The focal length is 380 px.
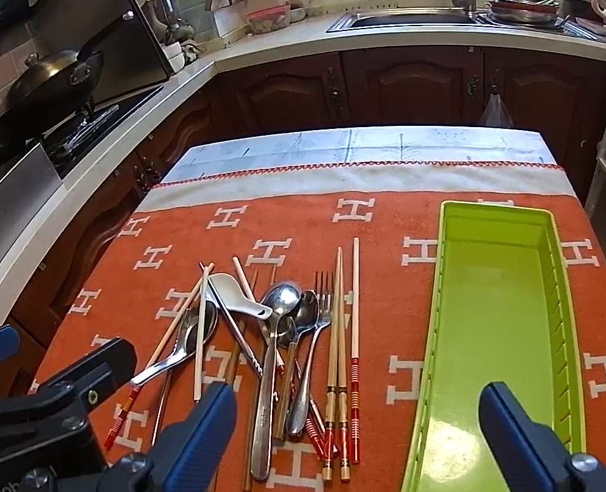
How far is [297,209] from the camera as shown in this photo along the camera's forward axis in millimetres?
479

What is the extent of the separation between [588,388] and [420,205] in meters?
0.28

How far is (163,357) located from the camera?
1.160 feet

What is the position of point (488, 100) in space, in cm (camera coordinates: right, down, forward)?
(47.2, -40.0, 84.6)

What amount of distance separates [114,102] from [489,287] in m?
1.02

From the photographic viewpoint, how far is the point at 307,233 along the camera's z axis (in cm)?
43.9

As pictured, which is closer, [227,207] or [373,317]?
[373,317]

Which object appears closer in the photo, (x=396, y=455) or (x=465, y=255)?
(x=396, y=455)

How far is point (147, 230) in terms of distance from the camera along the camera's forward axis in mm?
535

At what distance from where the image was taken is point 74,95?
666mm

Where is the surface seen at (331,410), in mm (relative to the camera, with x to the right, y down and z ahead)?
(20, 125, 263)

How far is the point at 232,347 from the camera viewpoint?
0.34 m

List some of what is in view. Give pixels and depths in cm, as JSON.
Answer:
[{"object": "empty green tray", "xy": [497, 354], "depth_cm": 27.0}, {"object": "small table", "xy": [357, 141], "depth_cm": 59.2}]

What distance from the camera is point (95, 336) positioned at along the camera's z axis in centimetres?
40.1

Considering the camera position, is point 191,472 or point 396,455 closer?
point 191,472

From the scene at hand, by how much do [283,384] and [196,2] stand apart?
116.6 cm

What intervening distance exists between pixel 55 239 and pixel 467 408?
58.5cm

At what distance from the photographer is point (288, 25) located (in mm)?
1167
